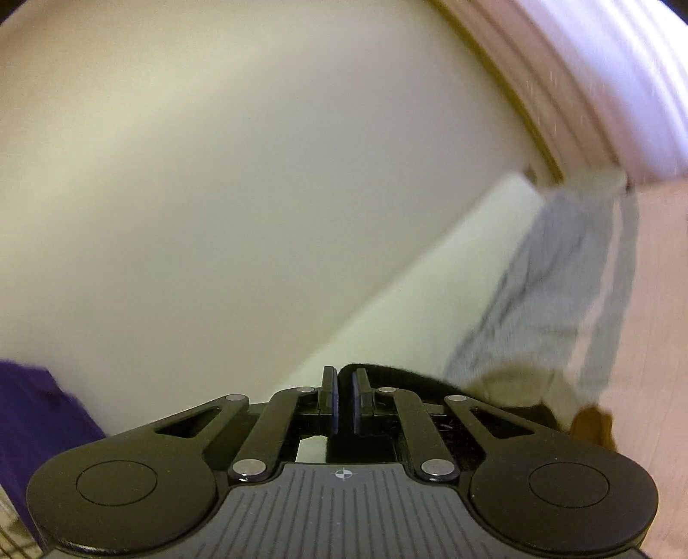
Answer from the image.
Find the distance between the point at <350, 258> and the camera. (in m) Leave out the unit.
0.873
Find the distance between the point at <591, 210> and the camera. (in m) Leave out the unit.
0.766
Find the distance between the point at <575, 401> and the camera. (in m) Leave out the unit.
0.377
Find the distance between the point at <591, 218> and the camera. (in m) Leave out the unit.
0.747
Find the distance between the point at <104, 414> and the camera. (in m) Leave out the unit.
0.602
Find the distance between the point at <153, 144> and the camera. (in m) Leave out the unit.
0.678
